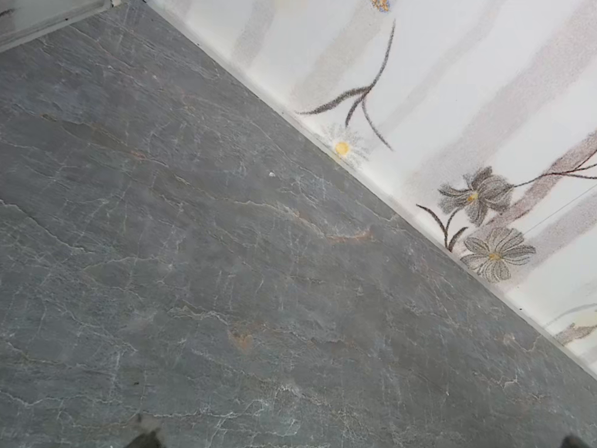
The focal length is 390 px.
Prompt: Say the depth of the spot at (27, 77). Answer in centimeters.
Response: roughly 35 centimeters

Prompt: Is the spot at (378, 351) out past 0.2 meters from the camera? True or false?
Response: true

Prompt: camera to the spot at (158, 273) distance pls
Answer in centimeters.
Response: roughly 32 centimeters

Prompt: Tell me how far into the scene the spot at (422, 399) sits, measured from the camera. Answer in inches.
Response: roughly 15 inches

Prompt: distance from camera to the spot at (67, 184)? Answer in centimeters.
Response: roughly 32 centimeters

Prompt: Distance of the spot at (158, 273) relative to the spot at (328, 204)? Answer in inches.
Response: roughly 8 inches

